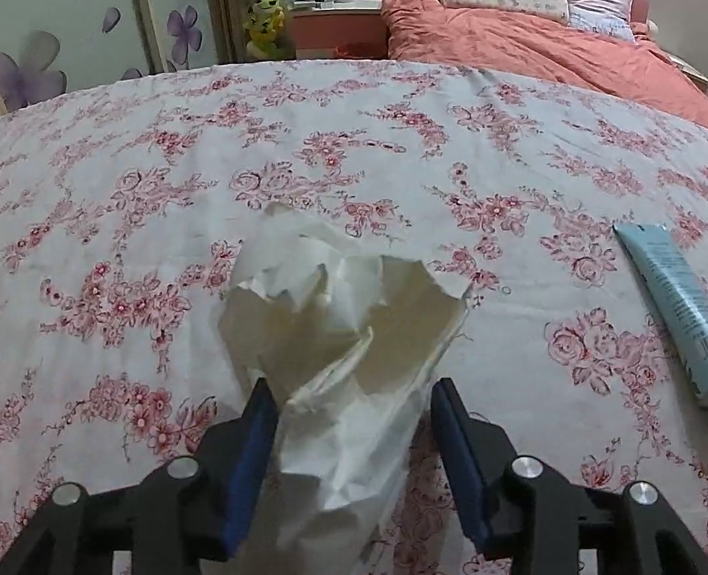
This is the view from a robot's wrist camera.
**Quick check: how far is the point at (92, 192) from the crumpled white paper at (345, 325) in cm?**
20.7 centimetres.

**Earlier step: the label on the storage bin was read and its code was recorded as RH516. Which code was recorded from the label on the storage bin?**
RH516

**Find how much deeper the point at (92, 192) is than the light blue tube at (675, 306) in this image. Report lengths in cm.**
7.3 centimetres.

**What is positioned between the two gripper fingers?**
A crumpled piece of paper

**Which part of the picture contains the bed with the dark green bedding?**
The bedding is coral rather than dark green, and the bed is at the upper right.

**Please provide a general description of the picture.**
A black gripper is positioned around a crumpled, off-white paper on a surface with a floral pattern, with a light blue tube to the right and a bed with coral-coloured bedding in the background.

